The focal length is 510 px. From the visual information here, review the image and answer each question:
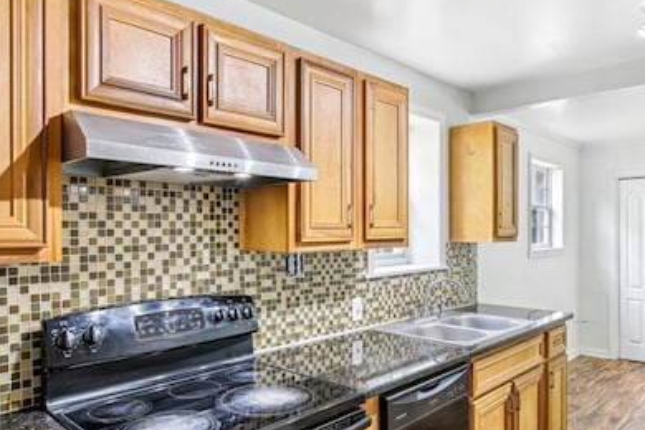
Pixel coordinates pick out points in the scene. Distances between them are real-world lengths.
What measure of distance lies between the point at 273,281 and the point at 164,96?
103 cm

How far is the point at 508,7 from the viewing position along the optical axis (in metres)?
2.41

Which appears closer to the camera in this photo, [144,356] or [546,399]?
[144,356]

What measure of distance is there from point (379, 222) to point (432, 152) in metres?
1.20

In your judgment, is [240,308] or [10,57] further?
[240,308]

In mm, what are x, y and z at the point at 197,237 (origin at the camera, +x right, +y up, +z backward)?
(-508, -93, -2086)

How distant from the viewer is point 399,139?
2606 millimetres

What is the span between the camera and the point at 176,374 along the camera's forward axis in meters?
1.90

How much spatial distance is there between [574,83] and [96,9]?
3027mm

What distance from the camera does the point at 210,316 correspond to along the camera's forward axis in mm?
2012

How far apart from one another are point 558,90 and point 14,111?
129 inches

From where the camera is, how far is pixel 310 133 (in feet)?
7.00

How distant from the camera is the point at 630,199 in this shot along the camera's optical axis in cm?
562

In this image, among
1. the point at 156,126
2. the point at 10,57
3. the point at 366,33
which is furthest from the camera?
the point at 366,33

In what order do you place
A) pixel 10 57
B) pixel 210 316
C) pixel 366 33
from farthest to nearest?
1. pixel 366 33
2. pixel 210 316
3. pixel 10 57

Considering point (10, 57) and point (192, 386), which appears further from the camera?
point (192, 386)

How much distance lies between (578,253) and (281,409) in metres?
5.33

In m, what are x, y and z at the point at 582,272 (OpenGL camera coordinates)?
(3.04, -0.67, -5.91)

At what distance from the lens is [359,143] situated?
2.37m

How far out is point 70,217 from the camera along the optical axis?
68.3 inches

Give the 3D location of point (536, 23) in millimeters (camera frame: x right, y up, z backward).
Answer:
(1093, 972, -2607)

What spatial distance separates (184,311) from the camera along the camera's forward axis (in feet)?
6.38

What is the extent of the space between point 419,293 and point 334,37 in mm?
1631
